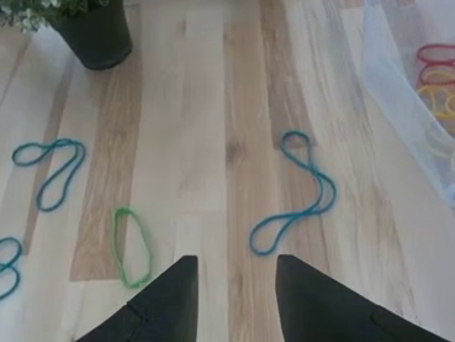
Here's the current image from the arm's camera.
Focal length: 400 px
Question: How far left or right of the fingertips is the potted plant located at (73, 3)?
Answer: 0.126 m left.

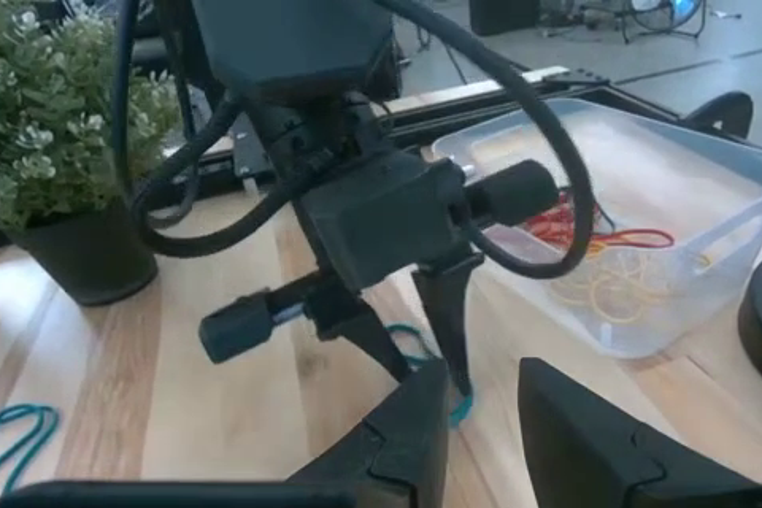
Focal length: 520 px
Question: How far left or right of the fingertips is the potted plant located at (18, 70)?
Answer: 0.237 m left.

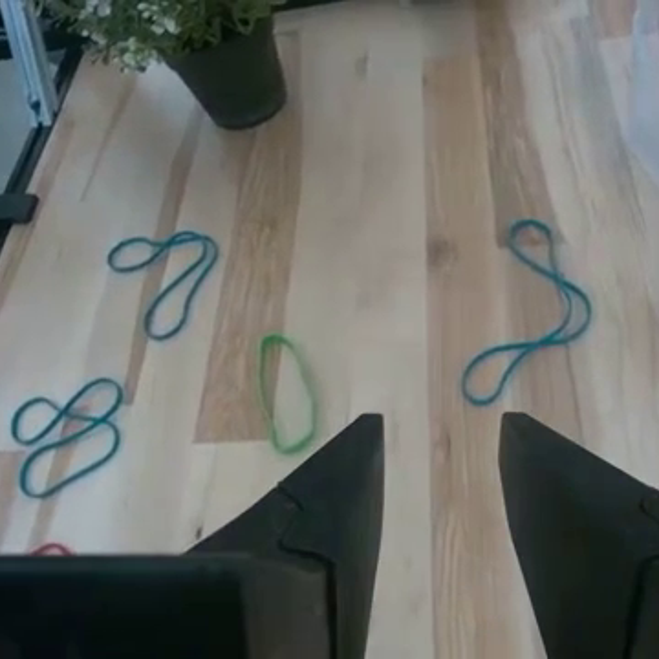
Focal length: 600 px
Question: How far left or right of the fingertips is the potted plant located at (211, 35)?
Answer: 0.122 m left.

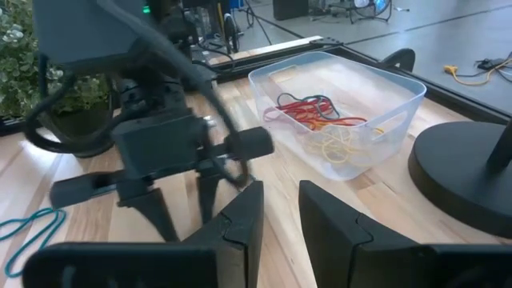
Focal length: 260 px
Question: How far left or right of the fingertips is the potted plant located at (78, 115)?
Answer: 0.249 m left.

